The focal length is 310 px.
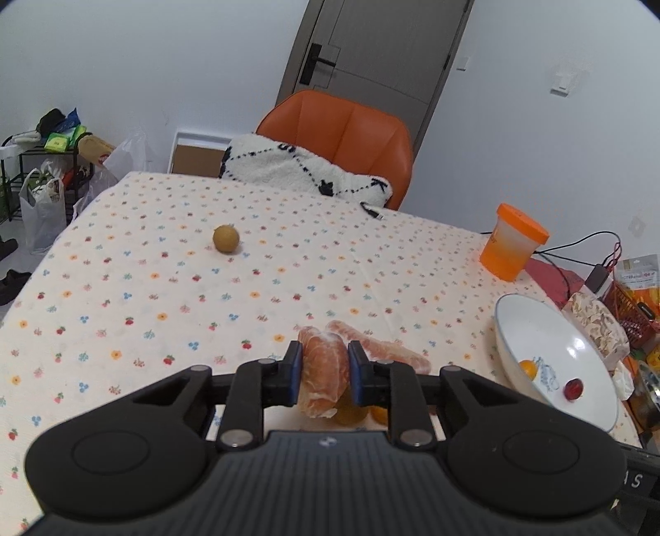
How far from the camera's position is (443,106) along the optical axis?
148.7 cm

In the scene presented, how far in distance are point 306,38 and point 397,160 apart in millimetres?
982

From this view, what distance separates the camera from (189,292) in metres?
0.231

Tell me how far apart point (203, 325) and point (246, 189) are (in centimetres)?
27.3

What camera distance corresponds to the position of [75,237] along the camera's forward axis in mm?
228

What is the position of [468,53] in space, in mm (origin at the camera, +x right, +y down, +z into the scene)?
(786, -1240, 1247)

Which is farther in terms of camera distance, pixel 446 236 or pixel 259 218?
pixel 446 236

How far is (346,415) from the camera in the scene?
17.0 centimetres

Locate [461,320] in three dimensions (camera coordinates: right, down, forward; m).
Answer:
(0.148, 0.050, 0.314)

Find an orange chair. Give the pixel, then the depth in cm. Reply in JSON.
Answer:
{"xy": [351, 132], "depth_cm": 87.4}

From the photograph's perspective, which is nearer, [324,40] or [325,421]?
[325,421]

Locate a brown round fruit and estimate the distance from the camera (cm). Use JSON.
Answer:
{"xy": [226, 238], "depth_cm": 28.0}

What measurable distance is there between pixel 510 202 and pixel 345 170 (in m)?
0.717

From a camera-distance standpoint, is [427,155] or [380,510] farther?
[427,155]

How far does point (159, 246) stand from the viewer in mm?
263

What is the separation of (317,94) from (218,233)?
792 mm

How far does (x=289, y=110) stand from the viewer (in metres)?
0.822

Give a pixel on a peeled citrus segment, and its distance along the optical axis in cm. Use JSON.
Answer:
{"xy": [324, 371], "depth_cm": 12.5}

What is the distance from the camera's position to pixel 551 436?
4.7 centimetres

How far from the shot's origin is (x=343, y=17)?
1155 millimetres
